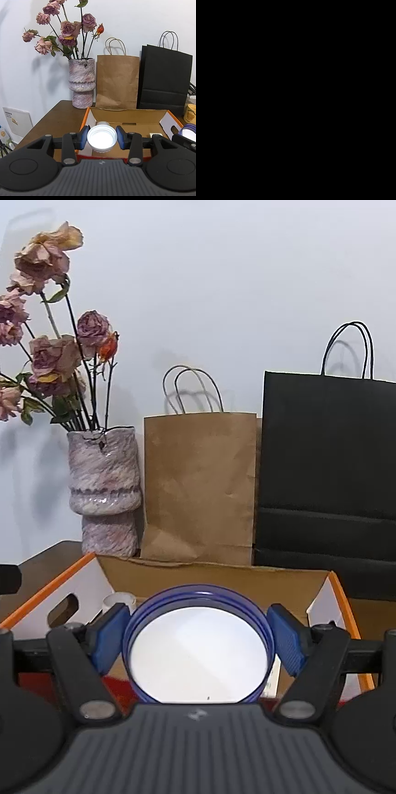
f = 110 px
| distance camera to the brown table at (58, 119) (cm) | 46.6 |
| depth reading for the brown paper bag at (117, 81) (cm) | 52.7 |
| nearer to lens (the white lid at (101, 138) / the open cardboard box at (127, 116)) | white lid |
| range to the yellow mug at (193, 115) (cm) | 38.8 |
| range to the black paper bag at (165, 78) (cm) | 43.9 |
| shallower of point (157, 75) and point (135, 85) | point (157, 75) |
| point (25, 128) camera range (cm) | 86.8 |
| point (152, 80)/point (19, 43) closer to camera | point (152, 80) |
